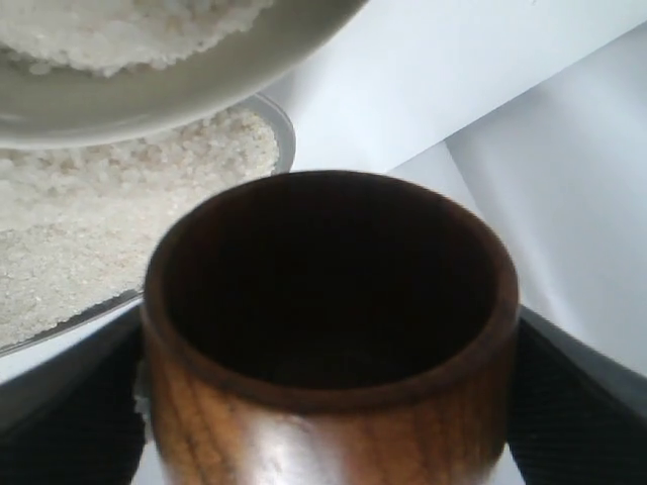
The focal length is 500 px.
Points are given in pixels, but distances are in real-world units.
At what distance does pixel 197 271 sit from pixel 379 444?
58mm

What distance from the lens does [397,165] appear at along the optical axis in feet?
1.796

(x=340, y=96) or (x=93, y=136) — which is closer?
(x=93, y=136)

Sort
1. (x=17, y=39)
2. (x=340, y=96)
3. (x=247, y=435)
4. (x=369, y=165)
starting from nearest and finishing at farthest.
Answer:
(x=247, y=435) < (x=17, y=39) < (x=340, y=96) < (x=369, y=165)

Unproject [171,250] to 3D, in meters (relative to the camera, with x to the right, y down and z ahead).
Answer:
(-0.030, 0.005, 0.100)

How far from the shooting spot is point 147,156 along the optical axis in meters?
0.180

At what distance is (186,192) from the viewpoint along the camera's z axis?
214 millimetres

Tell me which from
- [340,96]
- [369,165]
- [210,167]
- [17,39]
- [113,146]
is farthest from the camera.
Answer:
[369,165]

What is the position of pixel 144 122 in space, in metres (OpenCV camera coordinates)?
(-0.048, -0.027, 0.134)

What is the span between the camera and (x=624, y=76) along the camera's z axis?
1.848 ft

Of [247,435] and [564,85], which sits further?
[564,85]

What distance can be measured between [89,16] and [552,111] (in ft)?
1.829

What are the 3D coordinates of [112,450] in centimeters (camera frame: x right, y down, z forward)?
(-3.7, 4.0, 8.9)

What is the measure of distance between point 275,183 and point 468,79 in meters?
0.342

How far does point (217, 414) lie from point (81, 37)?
96 millimetres

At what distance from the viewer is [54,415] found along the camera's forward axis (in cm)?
7.3

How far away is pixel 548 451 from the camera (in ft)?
0.294

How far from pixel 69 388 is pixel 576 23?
48.5 cm

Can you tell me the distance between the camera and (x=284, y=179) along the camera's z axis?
0.392ft

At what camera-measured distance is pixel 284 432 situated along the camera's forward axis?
0.068 m

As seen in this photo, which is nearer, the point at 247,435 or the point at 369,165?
the point at 247,435

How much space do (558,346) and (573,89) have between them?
56.8cm

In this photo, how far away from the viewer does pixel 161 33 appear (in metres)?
0.131
